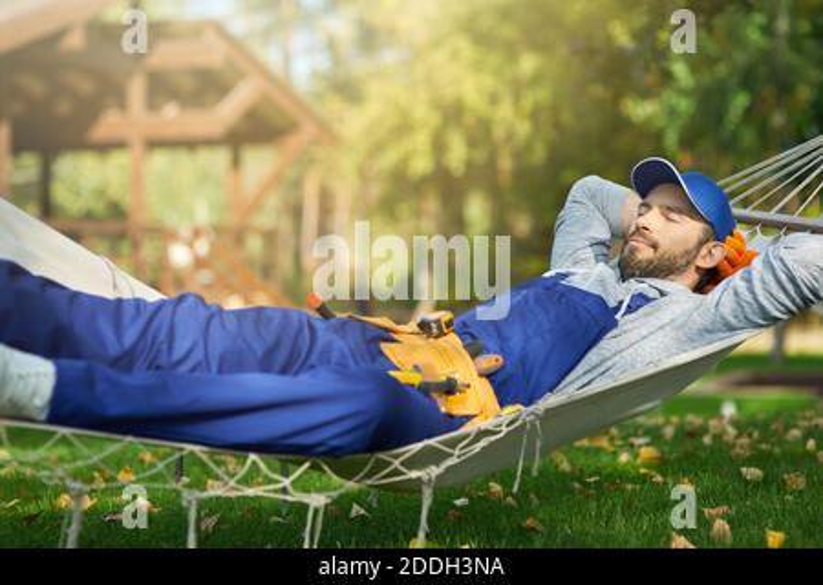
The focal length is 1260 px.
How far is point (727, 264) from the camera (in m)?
3.186
